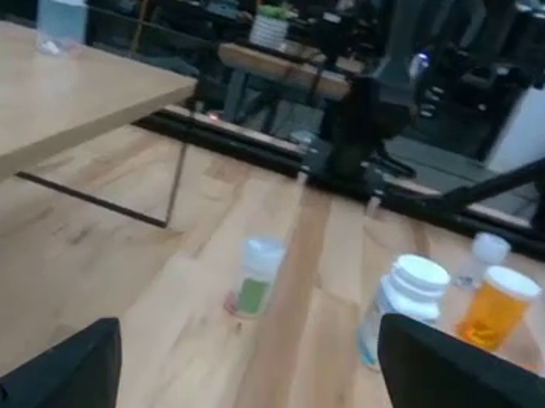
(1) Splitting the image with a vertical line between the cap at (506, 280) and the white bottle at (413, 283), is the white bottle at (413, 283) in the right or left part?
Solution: left
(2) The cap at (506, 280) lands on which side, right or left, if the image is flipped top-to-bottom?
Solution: right
